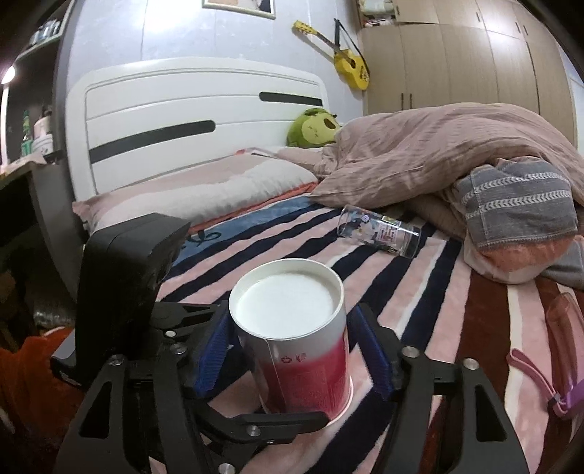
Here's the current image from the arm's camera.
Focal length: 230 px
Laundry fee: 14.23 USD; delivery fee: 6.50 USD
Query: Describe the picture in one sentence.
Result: A black robotic gripper is around a white-lidded bottle on a striped bed, with bedding, a white headboard and cabinets behind it.
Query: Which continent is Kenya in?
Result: Kenya is in Africa.
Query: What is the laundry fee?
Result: The laundry fee is 14.23 USD.
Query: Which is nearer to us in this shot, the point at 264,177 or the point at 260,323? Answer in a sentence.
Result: Checking the point at 264,177 against the point at 260,323, the one with less depth is the point at 260,323.
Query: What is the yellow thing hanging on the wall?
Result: It looks like a small yellow guitar or ukulele.
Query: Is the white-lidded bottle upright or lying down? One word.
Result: Upright
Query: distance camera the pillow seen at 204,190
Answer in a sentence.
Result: Measured from the camera, the pillow seen at 204,190 is 0.470 meters away.
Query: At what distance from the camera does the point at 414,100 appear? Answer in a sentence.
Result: Relative to the camera, the point at 414,100 sits at a depth of 1.435 meters.
